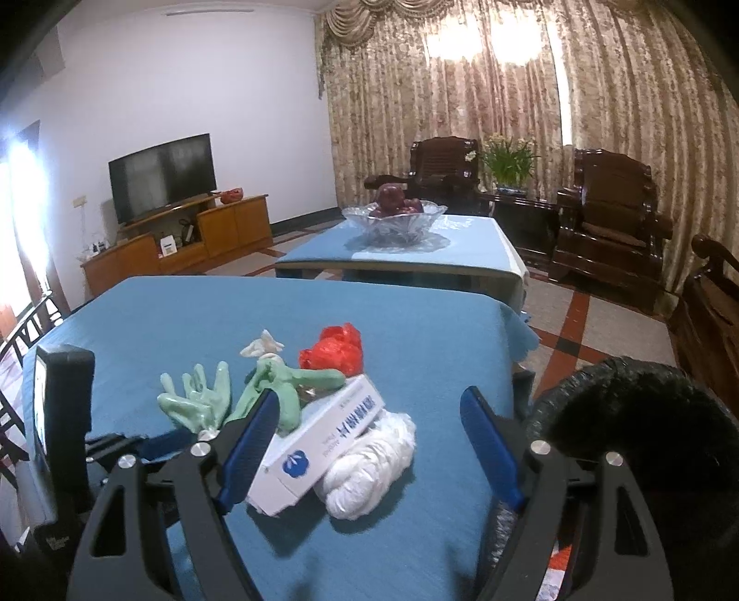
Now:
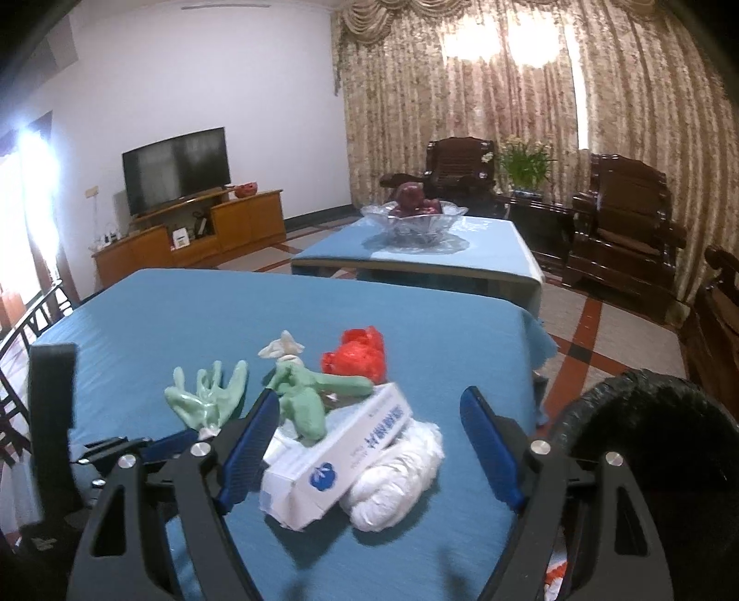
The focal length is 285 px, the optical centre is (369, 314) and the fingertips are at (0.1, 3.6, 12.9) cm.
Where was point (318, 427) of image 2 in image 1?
[292, 418]
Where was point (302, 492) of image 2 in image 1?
[276, 478]
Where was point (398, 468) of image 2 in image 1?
[369, 455]
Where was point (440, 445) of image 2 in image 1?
[412, 434]
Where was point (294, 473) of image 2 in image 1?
[268, 460]
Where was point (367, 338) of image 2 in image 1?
[344, 334]
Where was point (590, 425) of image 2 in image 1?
[566, 413]
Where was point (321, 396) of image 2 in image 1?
[298, 391]
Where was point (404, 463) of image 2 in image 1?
[374, 450]
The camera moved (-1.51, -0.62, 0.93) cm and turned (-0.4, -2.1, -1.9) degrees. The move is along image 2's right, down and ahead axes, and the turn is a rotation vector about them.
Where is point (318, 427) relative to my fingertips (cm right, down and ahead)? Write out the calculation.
Same point in image 1: (292, 418)
Lens distortion: too large to triangulate
Depth by eye: about 17.1 cm
Right of the camera: about -3.3 cm
Down from the camera: about 7.3 cm
From the fingertips = (right, down, depth) - fingertips = (-3.3, 7.3, 17.1) - (0.1, 3.6, 12.9) = (-3.4, 3.7, 4.2) cm
Between the fingers? no
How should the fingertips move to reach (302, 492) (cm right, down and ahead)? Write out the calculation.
Same point in image 1: (276, 478)
Lens distortion: too large to triangulate
Depth by eye: about 13.2 cm
Right of the camera: about -3.7 cm
Down from the camera: about 9.8 cm
From the fingertips = (right, down, depth) - fingertips = (-3.7, 9.8, 13.2) - (0.1, 3.6, 12.9) = (-3.8, 6.2, 0.3) cm
Between the fingers? no
